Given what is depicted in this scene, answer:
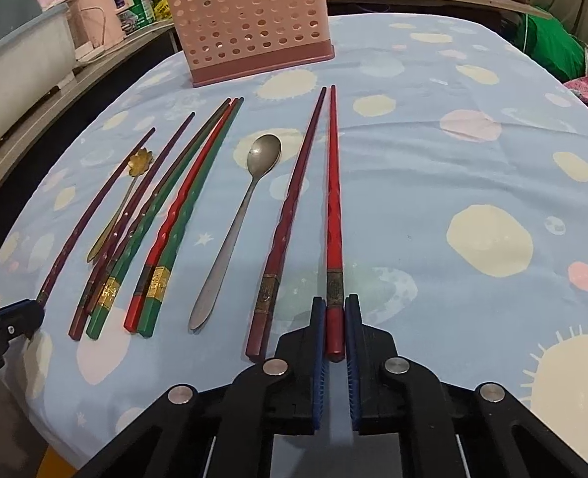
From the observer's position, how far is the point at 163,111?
320mm

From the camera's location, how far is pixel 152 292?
0.493 ft

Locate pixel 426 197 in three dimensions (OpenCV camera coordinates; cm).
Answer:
(7.2, -2.3, 15.6)

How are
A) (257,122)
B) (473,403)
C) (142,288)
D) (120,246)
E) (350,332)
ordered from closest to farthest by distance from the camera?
(473,403)
(350,332)
(142,288)
(120,246)
(257,122)

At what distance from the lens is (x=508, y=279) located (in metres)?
0.116

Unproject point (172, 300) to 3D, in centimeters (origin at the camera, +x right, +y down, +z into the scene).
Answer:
(-6.5, 3.2, 15.2)

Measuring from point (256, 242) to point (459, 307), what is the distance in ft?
0.347

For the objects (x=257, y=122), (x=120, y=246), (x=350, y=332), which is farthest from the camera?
(x=257, y=122)

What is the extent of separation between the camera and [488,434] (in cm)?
4.8

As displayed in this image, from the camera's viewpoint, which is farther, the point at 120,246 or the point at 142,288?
the point at 120,246

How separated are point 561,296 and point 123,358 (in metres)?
0.221

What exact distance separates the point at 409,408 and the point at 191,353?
10.3 centimetres

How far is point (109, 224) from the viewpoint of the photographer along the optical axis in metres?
0.208

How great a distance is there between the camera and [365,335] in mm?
95

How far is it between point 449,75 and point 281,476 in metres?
0.334

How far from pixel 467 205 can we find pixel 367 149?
0.076 metres

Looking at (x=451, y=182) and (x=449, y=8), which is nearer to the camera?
(x=451, y=182)

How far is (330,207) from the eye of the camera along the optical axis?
0.165m

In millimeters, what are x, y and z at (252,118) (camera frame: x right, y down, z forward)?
(-38, -103, 252)

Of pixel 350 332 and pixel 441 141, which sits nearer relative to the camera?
pixel 350 332

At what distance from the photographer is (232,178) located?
20.4 centimetres

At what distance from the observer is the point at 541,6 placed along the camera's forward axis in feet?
2.279

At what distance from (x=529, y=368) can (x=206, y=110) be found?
0.329 meters
